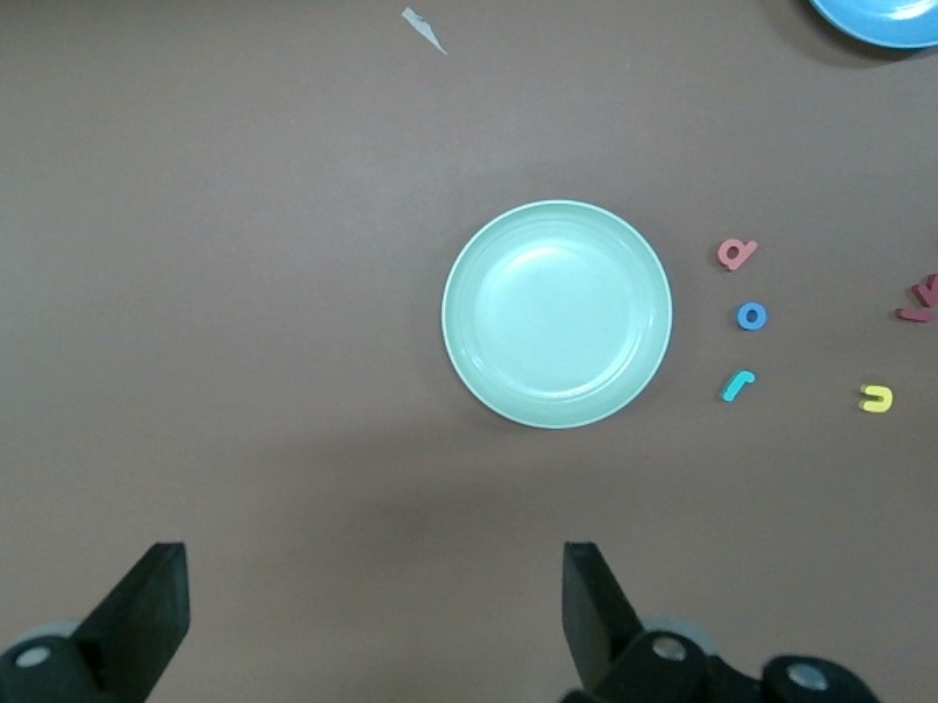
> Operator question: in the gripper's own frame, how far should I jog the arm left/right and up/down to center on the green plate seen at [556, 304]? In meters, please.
Shift 0.133 meters to the right and 0.037 meters up.
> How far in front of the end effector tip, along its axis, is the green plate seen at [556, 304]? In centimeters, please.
Looks like 40.7 centimeters.
